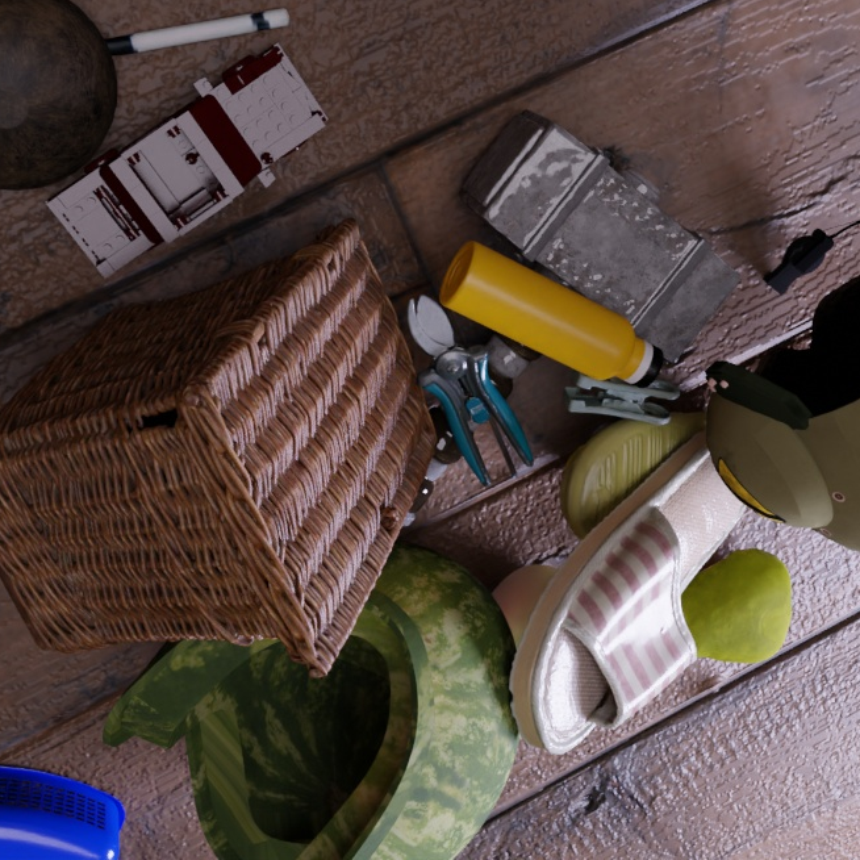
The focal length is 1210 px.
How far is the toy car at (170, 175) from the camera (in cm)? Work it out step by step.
Edge pixels: (81, 251), (302, 79)
Physical size ≈ 16.8 cm
Size in the image = sqrt((302 - 81)^2 + (251 - 79)^2) = 280 px
Distance = focal length * physical size / size in the image = 1210 * 16.8 / 280 = 72.6 cm
